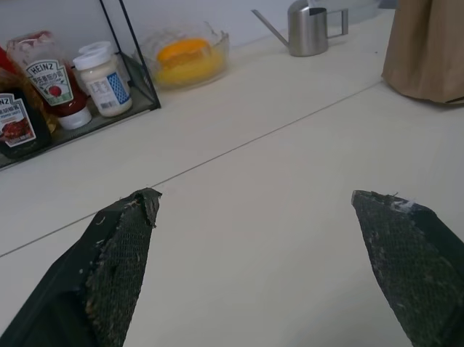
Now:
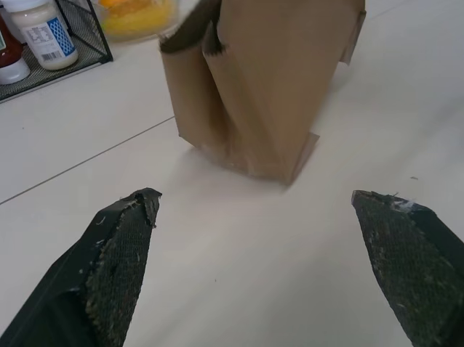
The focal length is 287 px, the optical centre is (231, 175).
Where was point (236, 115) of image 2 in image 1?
moved
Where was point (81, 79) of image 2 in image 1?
[130, 125]
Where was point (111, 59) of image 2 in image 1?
[159, 107]
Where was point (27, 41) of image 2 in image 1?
[90, 93]
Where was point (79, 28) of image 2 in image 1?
[138, 80]
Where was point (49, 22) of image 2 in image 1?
[108, 76]
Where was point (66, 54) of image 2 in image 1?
[121, 102]
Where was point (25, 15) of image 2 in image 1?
[91, 72]
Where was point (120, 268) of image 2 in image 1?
on the gripper
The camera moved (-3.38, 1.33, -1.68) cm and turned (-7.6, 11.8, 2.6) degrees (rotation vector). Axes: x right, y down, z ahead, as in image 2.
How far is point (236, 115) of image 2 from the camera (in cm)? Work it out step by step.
Match in image 1: it moved, so can't triangulate
Depth by eye: about 17.9 cm
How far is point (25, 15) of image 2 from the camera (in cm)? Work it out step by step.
Match in image 1: (91, 72)
Lens distortion: small
Corrected for the turn = (91, 72) rotated by (7.6, -11.8, -2.6) degrees = (-11, 17)
Parallax in x = -11 - 25 = -36 px
Pixels from centre = -11 - 231 = -242 px
Depth = (focal length * move right - pixels from centre * move ahead) / parallax = (287 * (-3.38) - (-242) * (-1.68)) / (-36) = (-970.06 - 406.56) / (-36) = -1376.62 / (-36) = 38.2 cm
